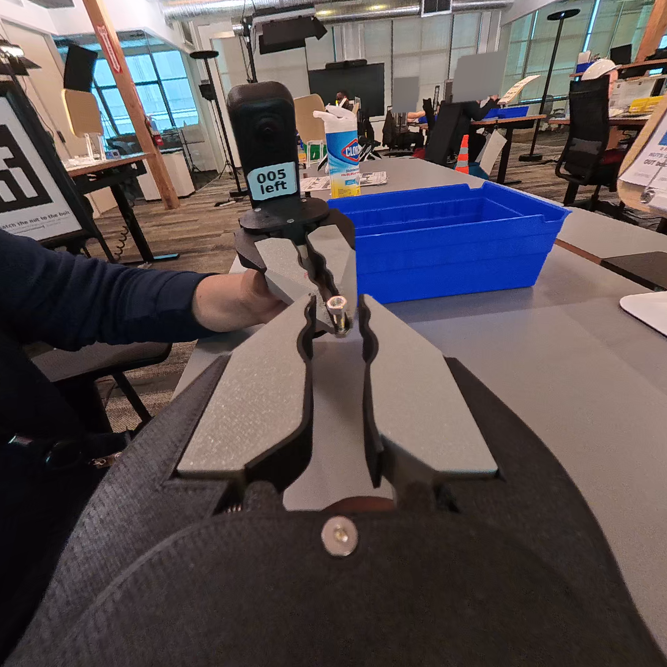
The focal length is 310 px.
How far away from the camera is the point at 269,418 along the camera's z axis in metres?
0.07

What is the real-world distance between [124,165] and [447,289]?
2.78 metres

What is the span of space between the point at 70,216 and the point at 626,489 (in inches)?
40.89

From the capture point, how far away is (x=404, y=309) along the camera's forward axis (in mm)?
403

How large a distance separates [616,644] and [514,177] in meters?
5.40

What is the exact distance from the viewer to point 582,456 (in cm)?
22.0

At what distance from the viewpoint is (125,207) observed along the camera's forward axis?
8.398ft

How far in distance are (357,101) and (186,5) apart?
11.173ft

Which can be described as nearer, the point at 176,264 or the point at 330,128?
the point at 330,128

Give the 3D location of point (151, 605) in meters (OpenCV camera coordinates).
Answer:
(-0.025, 0.037, 0.044)

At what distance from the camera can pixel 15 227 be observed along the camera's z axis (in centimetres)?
66.9

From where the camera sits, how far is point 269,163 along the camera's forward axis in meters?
0.24

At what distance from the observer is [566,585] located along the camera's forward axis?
0.147ft

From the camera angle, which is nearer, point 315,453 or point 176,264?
point 315,453

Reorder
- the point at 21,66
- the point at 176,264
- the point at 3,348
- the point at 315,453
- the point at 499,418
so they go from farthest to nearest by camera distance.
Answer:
the point at 176,264, the point at 21,66, the point at 3,348, the point at 315,453, the point at 499,418

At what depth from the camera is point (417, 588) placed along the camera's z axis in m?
0.04

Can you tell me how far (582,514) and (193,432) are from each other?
81mm

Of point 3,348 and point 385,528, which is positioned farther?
point 3,348

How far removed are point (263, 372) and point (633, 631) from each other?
0.08 meters

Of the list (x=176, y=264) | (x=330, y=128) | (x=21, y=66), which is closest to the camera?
(x=330, y=128)

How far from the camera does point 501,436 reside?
7.0 centimetres

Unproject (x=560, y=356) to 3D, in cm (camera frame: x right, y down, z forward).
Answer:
(22.9, 2.2, 30.3)

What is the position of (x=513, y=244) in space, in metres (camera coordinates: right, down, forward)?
(0.221, -0.111, 0.366)
